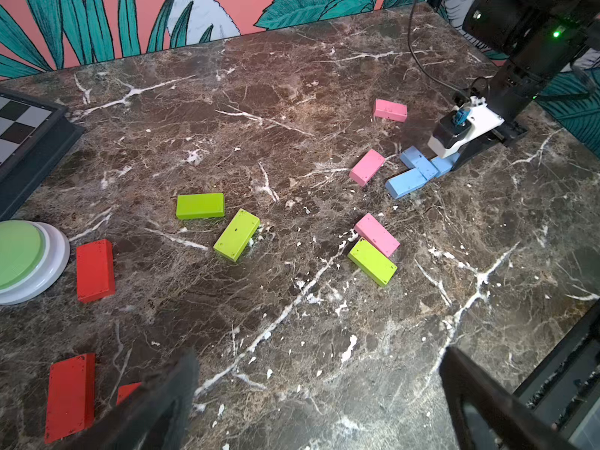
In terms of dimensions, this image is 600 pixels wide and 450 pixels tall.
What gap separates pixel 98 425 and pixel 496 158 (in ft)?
1.92

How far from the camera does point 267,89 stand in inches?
18.24

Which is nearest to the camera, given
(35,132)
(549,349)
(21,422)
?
(21,422)

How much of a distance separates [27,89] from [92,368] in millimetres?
422

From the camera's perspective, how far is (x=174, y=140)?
0.40 meters

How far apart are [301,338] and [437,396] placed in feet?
0.55

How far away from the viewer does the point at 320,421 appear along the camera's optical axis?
0.27 m

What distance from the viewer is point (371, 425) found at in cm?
27.0

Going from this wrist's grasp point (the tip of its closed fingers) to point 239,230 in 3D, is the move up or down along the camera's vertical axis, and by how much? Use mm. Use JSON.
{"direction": "up", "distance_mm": 41}

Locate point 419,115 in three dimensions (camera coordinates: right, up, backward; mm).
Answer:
(236, 202, -473)

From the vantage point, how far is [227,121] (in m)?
0.42

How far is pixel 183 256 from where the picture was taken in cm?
32.9

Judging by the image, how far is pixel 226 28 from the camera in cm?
53.0

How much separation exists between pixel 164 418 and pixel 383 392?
0.27 metres

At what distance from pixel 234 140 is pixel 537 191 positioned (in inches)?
20.98

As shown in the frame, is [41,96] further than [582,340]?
Yes

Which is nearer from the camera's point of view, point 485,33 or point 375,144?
point 485,33

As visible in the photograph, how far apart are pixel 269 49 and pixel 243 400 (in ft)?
1.84

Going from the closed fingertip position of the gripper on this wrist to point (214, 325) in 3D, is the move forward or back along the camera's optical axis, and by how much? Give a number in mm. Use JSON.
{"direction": "forward", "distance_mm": 203}

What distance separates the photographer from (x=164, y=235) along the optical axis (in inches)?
13.32

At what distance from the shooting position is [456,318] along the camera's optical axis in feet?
1.05

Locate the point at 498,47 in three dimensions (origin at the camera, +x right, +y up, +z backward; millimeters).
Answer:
(245, 204, -286)

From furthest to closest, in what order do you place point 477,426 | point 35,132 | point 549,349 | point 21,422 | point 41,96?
point 41,96 → point 35,132 → point 549,349 → point 21,422 → point 477,426

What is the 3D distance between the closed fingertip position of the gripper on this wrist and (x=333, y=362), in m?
0.22

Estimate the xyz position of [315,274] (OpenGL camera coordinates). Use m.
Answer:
(0.021, -0.060, -0.332)

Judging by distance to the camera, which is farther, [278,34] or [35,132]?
[278,34]

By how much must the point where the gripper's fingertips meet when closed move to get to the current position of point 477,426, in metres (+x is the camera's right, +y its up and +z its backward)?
(0.050, -0.012, 0.019)
